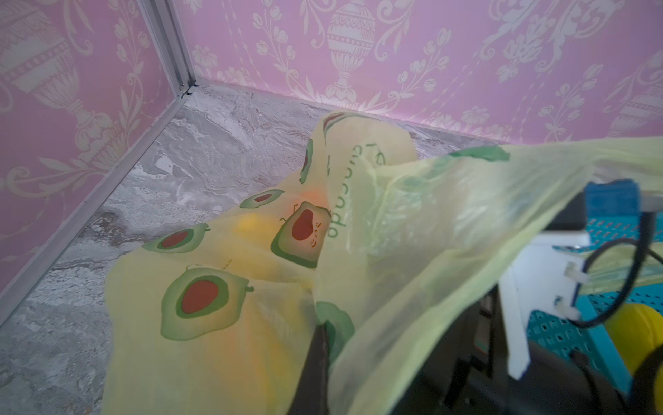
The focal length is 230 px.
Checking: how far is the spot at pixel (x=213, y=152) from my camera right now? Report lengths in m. Around 0.358 m.
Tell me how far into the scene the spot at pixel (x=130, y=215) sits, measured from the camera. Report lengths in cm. Maybe 28.3 cm.
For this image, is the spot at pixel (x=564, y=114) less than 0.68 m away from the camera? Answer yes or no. Yes.
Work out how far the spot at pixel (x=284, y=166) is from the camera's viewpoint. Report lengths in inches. 14.3 in from the camera.
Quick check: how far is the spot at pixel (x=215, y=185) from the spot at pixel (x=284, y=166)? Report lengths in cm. Around 10.0 cm.
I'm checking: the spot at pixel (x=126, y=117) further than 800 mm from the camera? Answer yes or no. No.
